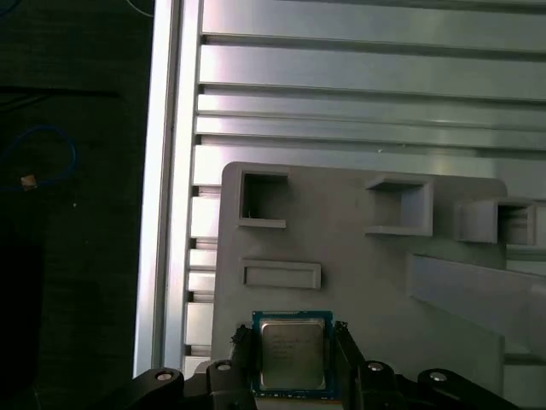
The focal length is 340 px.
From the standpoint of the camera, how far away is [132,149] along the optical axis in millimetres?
1129

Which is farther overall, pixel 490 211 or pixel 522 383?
pixel 522 383

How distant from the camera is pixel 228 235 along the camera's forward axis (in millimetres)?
251

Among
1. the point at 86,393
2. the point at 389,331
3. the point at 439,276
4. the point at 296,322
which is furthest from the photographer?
the point at 86,393

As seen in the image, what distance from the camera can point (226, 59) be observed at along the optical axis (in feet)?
0.870

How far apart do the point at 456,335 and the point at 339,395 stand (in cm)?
16.5

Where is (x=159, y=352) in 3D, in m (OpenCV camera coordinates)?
(-0.086, 0.109, 0.255)

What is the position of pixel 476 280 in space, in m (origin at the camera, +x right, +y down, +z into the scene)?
(0.104, 0.037, 0.172)

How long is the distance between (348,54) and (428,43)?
0.218 feet

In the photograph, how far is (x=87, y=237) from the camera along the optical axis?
110.9 centimetres

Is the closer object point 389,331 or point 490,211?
point 490,211

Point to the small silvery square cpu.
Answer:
(292, 354)

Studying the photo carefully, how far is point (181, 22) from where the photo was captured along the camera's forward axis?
0.877ft

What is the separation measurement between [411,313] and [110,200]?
3.566 feet

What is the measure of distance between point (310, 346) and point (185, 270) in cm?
13.7

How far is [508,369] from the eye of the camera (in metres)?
0.256

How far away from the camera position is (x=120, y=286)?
3.601 ft

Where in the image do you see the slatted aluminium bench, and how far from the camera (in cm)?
(359,85), 26.6 cm

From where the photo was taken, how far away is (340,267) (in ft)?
0.824
